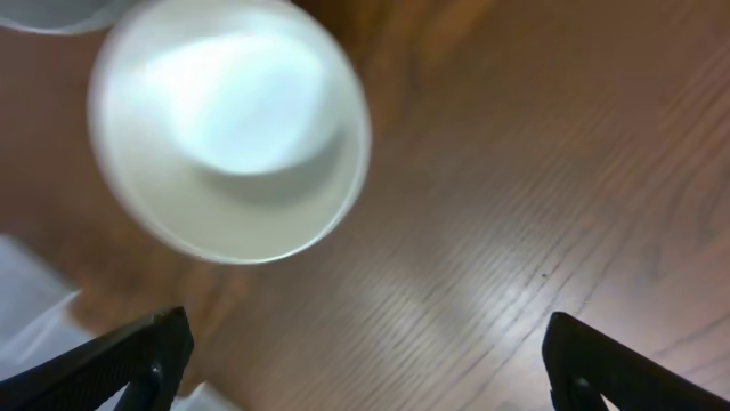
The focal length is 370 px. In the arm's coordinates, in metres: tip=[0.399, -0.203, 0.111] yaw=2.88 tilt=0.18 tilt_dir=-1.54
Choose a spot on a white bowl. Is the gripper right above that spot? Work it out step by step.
White bowl: pixel (228, 136)
Where the gripper would land: (374, 212)
Offset right in the picture ≈ -0.080 m
Offset up in the picture ≈ 0.042 m
Picture right, in the arm's axes = (cos(yaw), sin(yaw)) = (cos(2.88), sin(2.88)) = (-0.966, 0.259)
Picture up, in the arm's axes = (-sin(yaw), cos(yaw)) = (-0.259, -0.966)
Move = offset right · picture right + offset up · picture up = -0.080 · (-0.966, 0.259) + 0.042 · (-0.259, -0.966) = (0.066, -0.061) m
Target = tip + move = (0.399, -0.203) + (0.066, -0.061) = (0.465, -0.264) m
Distance to move = √(0.066² + (-0.061)²) = 0.090 m
Lined up (within 0.02 m)? 0.090 ≥ 0.02, so no
